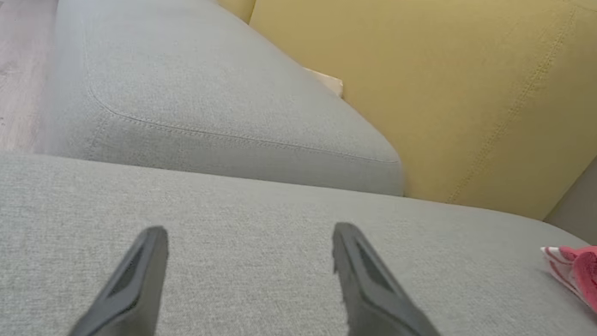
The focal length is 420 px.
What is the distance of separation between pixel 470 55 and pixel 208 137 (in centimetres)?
48.1

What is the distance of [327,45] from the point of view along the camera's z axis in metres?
1.116

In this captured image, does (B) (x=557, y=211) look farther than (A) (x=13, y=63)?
No

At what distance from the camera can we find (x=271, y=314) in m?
0.222

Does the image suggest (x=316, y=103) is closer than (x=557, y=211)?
Yes

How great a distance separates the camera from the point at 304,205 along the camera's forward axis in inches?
14.45

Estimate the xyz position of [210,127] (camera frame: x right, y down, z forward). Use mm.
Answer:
(-116, -54, 550)

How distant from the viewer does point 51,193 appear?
253 millimetres

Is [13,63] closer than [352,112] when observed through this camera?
No

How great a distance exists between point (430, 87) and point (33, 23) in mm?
1683

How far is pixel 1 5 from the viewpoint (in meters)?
1.755

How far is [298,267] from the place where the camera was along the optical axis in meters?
0.270

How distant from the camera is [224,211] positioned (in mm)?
305

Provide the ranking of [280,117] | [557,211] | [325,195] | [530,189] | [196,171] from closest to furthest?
1. [325,195]
2. [196,171]
3. [280,117]
4. [530,189]
5. [557,211]

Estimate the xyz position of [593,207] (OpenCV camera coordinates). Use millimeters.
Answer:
(556, 77, 848)

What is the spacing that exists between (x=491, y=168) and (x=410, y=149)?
145 mm

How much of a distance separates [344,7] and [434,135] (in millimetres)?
474

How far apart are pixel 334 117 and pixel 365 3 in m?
0.413

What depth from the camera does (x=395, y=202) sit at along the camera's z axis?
46.9 centimetres

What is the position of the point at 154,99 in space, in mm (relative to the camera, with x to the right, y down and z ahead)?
(-185, -89, 532)

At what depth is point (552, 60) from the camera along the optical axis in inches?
26.66

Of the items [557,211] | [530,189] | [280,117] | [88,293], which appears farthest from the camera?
[557,211]

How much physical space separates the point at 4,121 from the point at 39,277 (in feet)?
3.277
